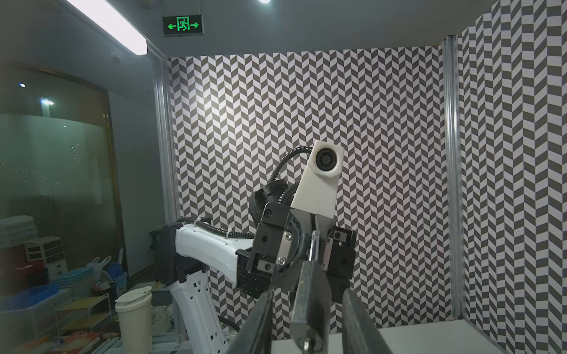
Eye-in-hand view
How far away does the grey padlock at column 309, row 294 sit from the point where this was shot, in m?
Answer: 0.079 m
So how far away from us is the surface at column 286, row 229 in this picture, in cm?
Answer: 17.6 cm
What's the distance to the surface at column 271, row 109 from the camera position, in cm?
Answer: 69.1 cm
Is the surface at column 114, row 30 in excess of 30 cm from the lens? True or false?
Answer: True
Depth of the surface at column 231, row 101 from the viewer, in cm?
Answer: 68.6 cm
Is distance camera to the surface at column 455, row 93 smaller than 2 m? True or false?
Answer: True
